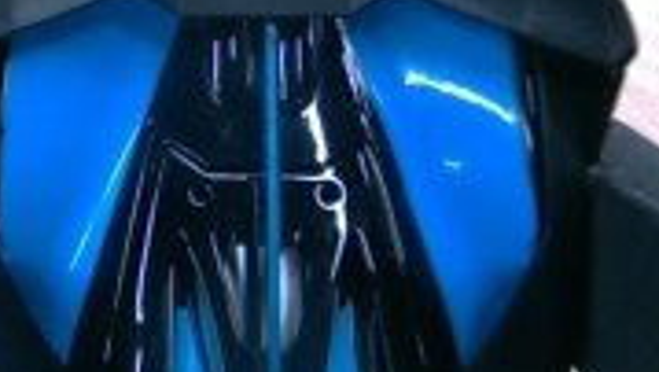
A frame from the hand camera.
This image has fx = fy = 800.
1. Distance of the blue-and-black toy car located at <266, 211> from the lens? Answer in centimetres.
7.7 centimetres.
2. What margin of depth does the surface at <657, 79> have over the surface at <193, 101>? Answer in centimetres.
18.9 centimetres.
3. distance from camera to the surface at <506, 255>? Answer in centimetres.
8.0 centimetres.
